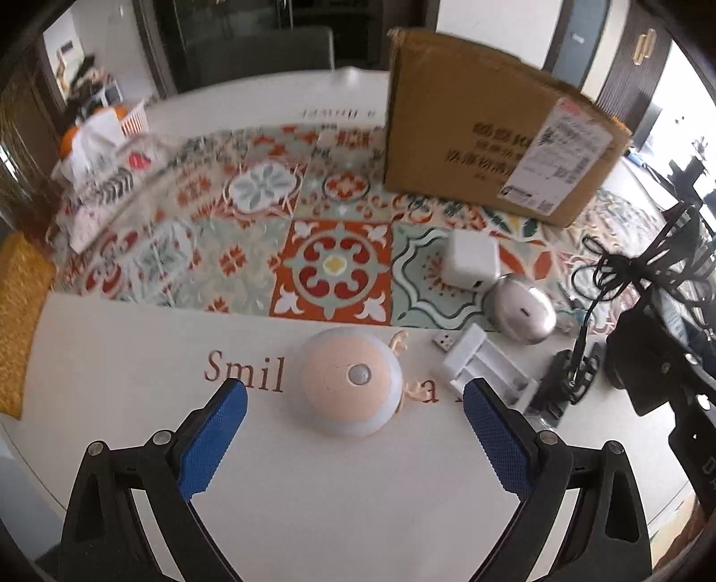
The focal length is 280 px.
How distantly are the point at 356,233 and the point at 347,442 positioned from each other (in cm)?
17.0

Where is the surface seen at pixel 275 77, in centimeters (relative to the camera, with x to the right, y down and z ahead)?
(-17.9, -51.4, 44.5)

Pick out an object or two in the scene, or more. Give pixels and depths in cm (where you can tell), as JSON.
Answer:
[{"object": "white battery holder", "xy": [485, 365], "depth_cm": 18.7}, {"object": "small USB dongle", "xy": [444, 342], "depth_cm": 19.5}, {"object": "white charger cube", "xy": [471, 262], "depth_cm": 19.4}, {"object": "tissue box", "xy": [103, 188]}, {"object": "silver oval mouse", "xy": [523, 308], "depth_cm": 17.9}, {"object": "round peach night light", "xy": [350, 387], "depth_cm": 15.0}]

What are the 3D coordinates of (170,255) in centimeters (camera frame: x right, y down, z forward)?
(-18.6, -4.9, 22.9)

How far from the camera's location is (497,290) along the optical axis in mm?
193

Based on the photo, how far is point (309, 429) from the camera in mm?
170

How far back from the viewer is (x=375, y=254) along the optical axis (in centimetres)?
22.9

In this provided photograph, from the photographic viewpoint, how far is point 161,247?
0.23 meters

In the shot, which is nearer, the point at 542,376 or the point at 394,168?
the point at 542,376

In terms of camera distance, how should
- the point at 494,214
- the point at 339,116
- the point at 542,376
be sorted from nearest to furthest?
the point at 542,376 → the point at 494,214 → the point at 339,116

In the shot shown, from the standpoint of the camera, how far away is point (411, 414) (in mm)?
175

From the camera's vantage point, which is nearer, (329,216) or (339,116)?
(329,216)

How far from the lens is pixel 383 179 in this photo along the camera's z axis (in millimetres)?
246

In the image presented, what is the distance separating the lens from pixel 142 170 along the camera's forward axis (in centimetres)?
25.7

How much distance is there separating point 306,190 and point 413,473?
0.27m

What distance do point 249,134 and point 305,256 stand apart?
0.823 feet

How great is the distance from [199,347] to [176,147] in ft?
1.02

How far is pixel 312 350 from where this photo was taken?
0.540 ft
